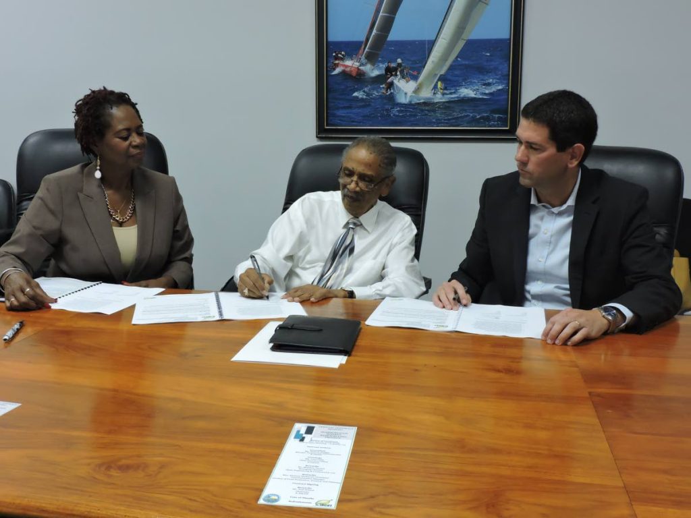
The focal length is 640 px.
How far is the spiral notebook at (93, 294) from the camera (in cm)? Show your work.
Endpoints: (38, 279), (160, 292)
Physical span ≈ 36.4 cm
Span in pixels = sqrt((160 - 38)^2 + (292 - 279)^2) = 123 px
Depth = focal length * physical span / span in pixels = 640 * 36.4 / 123 = 189.4 cm
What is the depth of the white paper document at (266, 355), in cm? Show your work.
Endpoints: (238, 351), (347, 359)
Physical span ≈ 23.6 cm
Span in pixels = sqrt((347 - 238)^2 + (359 - 351)^2) = 109 px
Depth = focal length * physical span / span in pixels = 640 * 23.6 / 109 = 138.6 cm
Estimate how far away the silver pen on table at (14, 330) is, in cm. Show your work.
Endpoints: (23, 320), (4, 342)
Physical span ≈ 7.0 cm
Span in pixels = sqrt((23 - 4)^2 + (342 - 320)^2) = 29 px
Depth = focal length * physical span / span in pixels = 640 * 7.0 / 29 = 154.5 cm
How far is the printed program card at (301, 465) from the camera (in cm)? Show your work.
Endpoints: (257, 503), (356, 428)
Physical span ≈ 18.2 cm
Span in pixels = sqrt((356 - 257)^2 + (503 - 428)^2) = 124 px
Depth = focal length * physical span / span in pixels = 640 * 18.2 / 124 = 93.9 cm
